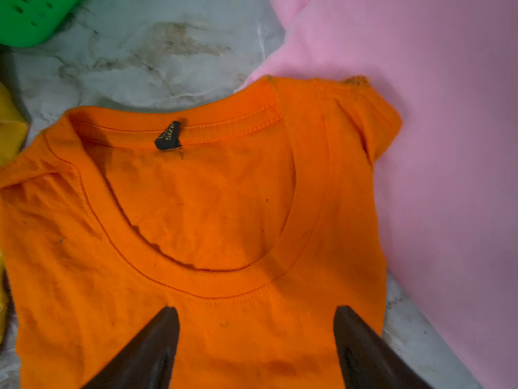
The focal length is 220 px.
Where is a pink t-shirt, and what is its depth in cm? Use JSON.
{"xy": [472, 169], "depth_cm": 13.2}
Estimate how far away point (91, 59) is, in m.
0.156
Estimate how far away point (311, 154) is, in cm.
10.7
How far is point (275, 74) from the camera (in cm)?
12.6
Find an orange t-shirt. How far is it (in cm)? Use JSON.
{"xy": [203, 218], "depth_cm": 14.1}
